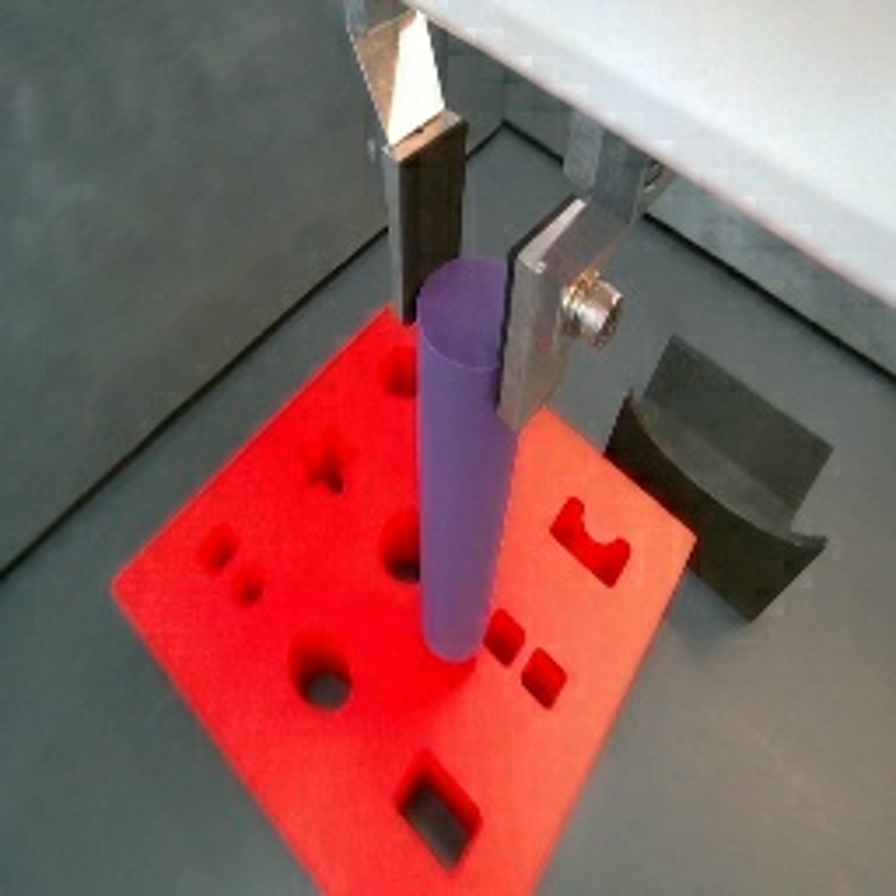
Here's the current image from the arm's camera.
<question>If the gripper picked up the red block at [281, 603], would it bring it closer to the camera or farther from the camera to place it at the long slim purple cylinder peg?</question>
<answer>Closer</answer>
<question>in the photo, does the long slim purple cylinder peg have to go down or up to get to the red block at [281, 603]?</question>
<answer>Down</answer>
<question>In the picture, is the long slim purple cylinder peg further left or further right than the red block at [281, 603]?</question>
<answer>Right</answer>
